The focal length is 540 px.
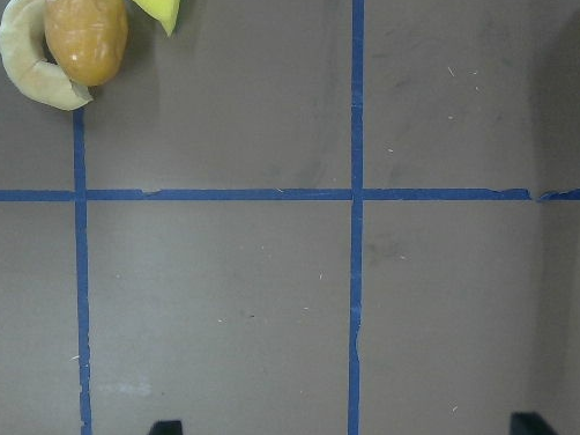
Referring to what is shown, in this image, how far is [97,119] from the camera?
47.4cm

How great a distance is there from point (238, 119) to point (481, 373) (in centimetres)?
31.4

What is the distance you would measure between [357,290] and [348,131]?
0.463 feet

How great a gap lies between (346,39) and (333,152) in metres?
0.096

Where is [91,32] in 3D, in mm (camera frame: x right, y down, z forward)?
(-153, -142, 421)

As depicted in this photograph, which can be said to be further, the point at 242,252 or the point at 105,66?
the point at 242,252

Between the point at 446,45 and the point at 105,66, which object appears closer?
the point at 105,66

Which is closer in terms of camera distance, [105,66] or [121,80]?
[105,66]

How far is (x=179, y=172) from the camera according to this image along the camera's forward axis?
47.4cm

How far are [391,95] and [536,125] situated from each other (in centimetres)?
13.0

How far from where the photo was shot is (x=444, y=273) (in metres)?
0.474

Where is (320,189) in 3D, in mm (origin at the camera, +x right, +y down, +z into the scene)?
(27, -25, 472)

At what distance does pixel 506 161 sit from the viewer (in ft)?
1.536

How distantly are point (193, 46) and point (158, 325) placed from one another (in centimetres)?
24.7

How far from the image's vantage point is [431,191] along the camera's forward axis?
1.544 ft

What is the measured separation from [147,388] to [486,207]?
13.58 inches

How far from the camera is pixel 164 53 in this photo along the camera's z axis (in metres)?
0.470

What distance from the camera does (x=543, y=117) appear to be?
0.465 meters

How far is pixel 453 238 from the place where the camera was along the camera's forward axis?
0.472 metres

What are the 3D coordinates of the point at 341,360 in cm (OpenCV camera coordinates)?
(4.6, 12.9, 48.0)

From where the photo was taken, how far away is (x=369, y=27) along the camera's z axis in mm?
464
